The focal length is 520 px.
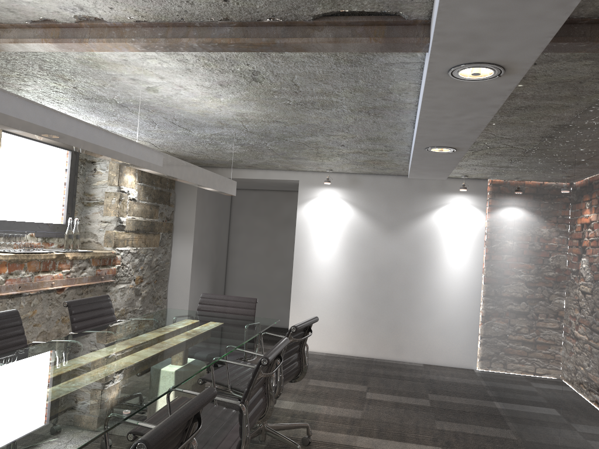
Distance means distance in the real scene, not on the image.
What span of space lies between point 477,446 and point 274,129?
2683mm

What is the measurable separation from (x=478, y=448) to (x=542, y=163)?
2012 mm

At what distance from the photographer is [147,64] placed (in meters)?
2.60

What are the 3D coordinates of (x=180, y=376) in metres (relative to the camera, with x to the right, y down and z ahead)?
(-0.51, 0.65, 2.21)

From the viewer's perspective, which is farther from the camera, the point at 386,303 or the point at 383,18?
the point at 386,303

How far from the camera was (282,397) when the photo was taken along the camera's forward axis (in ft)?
14.1

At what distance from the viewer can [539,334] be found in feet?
11.3

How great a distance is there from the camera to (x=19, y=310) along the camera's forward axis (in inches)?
154

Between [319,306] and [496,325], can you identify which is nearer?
[496,325]

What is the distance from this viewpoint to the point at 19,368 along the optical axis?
2.17 meters

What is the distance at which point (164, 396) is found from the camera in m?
3.07

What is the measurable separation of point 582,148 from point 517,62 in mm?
1283

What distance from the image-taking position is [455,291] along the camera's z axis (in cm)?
589

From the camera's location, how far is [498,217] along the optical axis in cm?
512

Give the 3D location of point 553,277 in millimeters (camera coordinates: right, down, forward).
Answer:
(1580, 330, 3232)

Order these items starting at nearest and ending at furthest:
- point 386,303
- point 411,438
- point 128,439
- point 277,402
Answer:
point 128,439, point 411,438, point 277,402, point 386,303

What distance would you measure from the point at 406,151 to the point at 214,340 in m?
2.42

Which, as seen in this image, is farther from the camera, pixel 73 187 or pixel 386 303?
pixel 386 303

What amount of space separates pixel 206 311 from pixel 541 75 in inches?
114

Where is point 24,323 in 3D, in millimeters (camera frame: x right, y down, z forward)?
(-2120, 759, 3995)

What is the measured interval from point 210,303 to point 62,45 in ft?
7.96

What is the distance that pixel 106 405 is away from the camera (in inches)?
70.7

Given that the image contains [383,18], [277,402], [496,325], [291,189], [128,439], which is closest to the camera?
[383,18]
